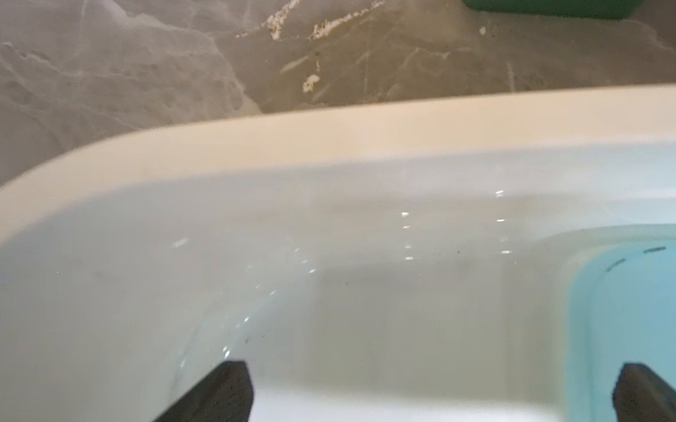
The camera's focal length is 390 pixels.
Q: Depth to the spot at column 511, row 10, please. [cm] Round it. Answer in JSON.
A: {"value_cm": 13}
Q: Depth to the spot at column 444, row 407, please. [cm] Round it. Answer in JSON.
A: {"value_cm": 13}
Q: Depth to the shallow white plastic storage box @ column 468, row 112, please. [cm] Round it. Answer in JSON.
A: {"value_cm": 6}
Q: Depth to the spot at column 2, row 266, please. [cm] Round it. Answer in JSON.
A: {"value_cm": 8}
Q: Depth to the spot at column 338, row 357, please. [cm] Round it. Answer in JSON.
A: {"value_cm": 14}
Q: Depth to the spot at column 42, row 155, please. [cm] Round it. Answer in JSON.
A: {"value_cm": 17}
